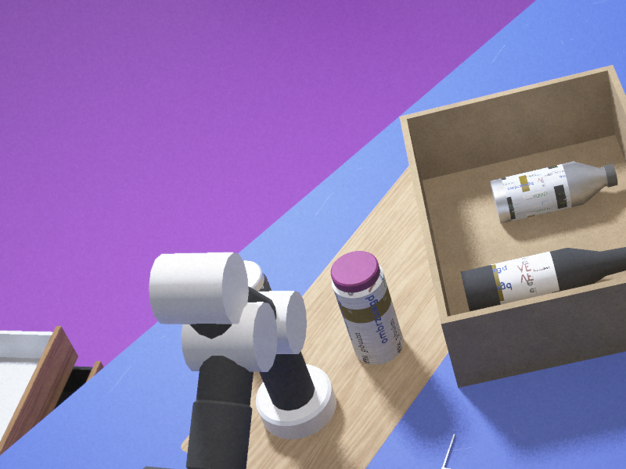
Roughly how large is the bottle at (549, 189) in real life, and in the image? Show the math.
True size ≈ 16.6 cm
Opposite edges: (494, 202), (615, 174)
Size in the image = √((615 − 494)² + (202 − 174)²) = 124 px
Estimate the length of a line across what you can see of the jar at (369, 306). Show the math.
True size ≈ 6.3 cm
Opposite edges: (343, 315), (391, 299)
Size in the image = √((391 − 343)² + (315 − 299)²) = 51 px
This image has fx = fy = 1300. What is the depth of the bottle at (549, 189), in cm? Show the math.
Depth = focal length × true size ÷ size in the image = 1300 × 16.6 ÷ 124 = 174.0 cm
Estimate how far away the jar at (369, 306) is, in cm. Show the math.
Depth = focal length × true size ÷ size in the image = 1300 × 6.3 ÷ 51 = 160.6 cm
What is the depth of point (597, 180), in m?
1.742
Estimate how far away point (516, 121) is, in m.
1.827
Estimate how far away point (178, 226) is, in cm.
337.2
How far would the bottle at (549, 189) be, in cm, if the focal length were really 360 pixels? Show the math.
Depth = focal length × true size ÷ size in the image = 360 × 16.6 ÷ 124 = 48.2 cm
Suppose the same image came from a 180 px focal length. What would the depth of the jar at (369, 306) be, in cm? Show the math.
Depth = focal length × true size ÷ size in the image = 180 × 6.3 ÷ 51 = 22.2 cm
